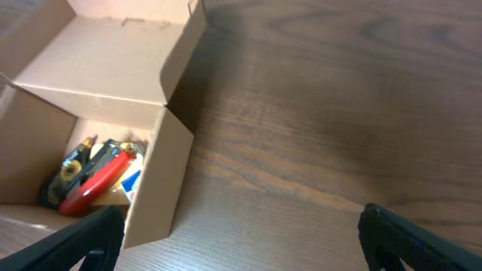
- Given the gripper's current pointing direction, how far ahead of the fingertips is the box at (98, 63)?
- Approx. 21.3 centimeters.
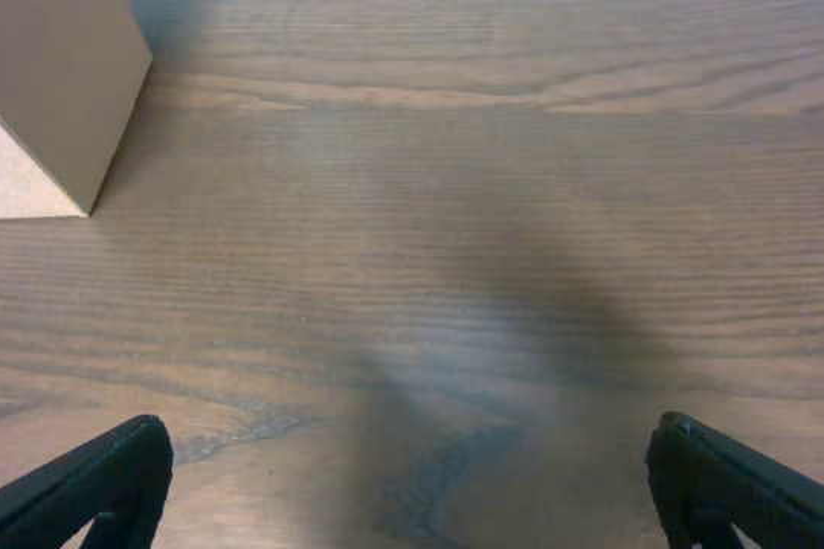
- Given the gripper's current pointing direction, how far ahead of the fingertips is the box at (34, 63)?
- Approx. 15.8 centimeters.
